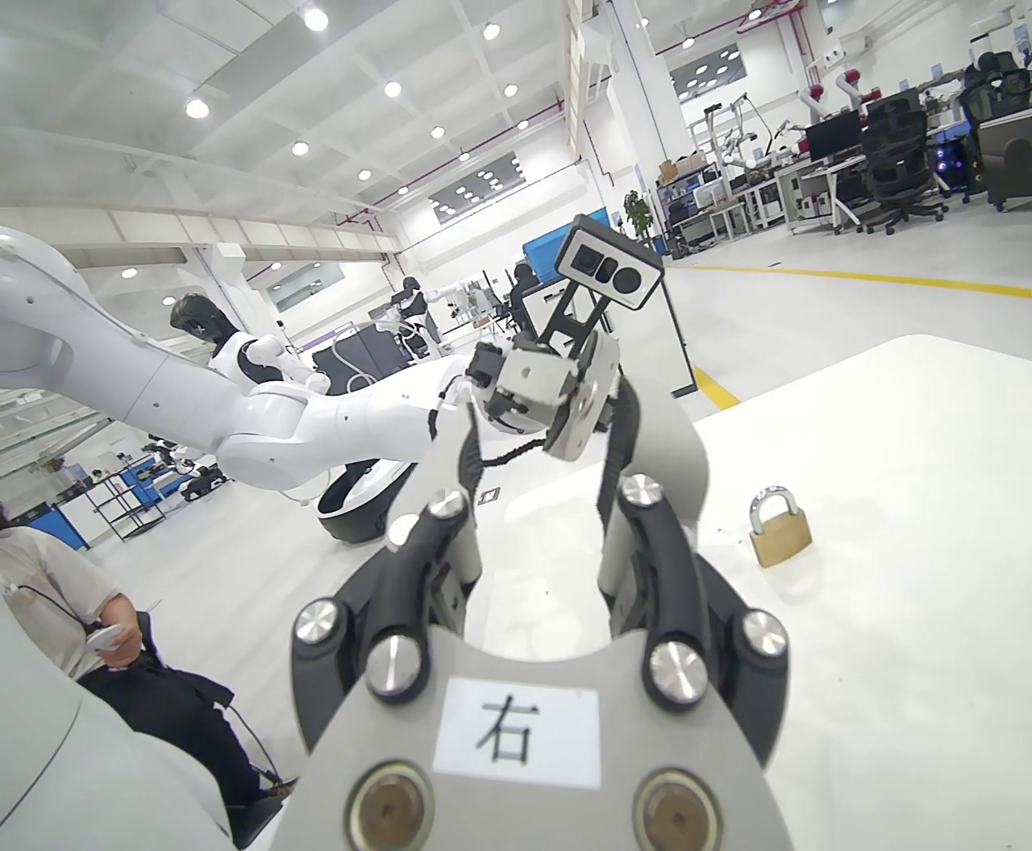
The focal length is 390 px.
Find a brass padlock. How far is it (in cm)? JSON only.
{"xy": [783, 536], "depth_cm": 29.1}
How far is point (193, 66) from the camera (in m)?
3.463
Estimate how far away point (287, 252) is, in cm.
612.1
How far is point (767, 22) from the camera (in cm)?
541.1
